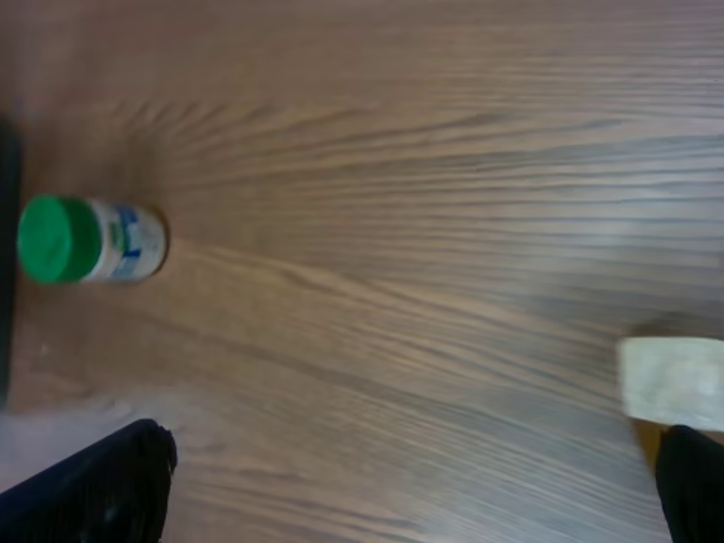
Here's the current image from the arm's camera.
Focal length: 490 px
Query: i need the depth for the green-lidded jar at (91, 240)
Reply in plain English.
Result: The green-lidded jar at (91, 240) lies at roughly 37 centimeters from the camera.
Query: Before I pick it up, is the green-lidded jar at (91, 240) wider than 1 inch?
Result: yep
